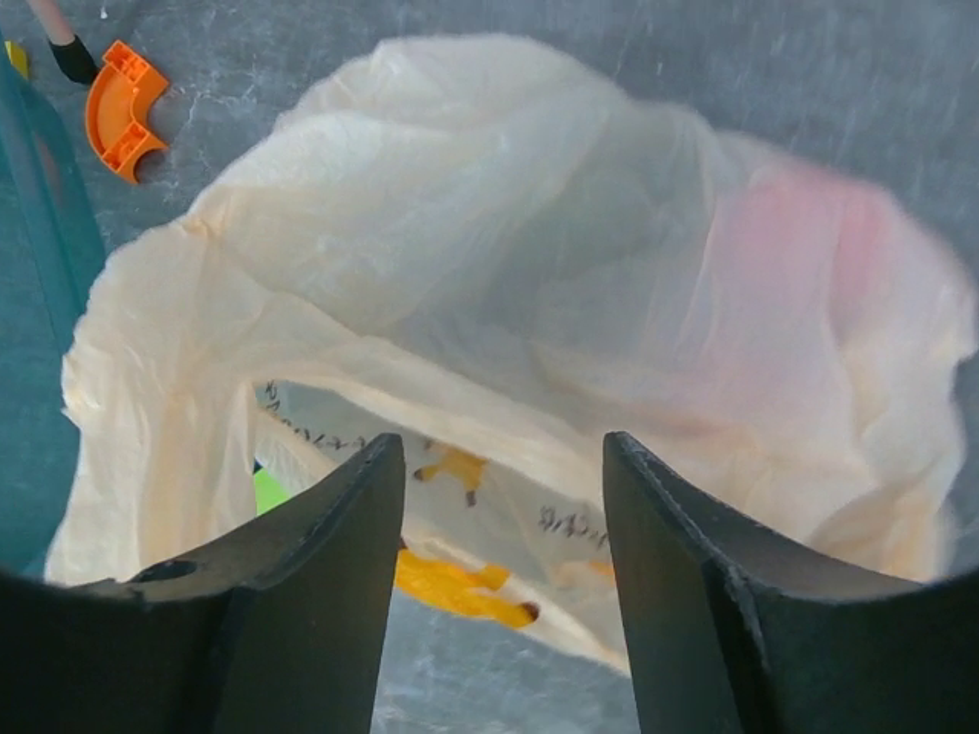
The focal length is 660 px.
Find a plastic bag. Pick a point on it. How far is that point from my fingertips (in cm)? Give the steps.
Where the fingertips would meet: at (503, 445), depth ≈ 14.9 cm
Plastic bag: at (500, 268), depth ≈ 29.7 cm
Forward = object depth - fingertip depth = 29.7 - 14.9 = 14.8 cm
Right of the fingertips ≈ -0.3 cm
Down from the fingertips ≈ -6.3 cm
Straight-line distance = √(forward² + right² + down²) = √(14.8² + (-0.3)² + (-6.3)²) = 16.1 cm
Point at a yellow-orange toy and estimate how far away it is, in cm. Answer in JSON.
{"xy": [127, 87], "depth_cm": 40.7}
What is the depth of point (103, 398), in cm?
19.7
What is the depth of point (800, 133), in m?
0.361
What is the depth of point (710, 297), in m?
0.277
